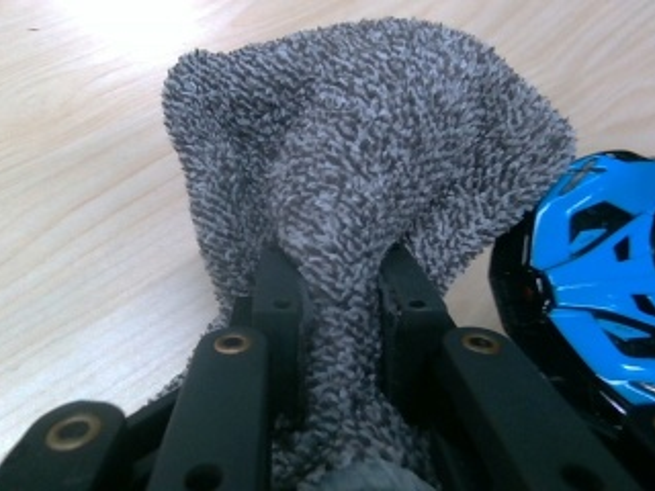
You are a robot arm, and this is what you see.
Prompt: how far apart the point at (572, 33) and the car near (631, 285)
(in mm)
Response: 224 mm

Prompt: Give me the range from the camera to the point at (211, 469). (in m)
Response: 0.048 m

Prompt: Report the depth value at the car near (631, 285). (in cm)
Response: 11.2 cm

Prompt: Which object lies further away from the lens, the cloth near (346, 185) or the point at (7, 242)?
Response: the point at (7, 242)

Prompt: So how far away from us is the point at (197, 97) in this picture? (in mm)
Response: 105 mm

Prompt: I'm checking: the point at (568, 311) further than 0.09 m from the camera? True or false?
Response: true

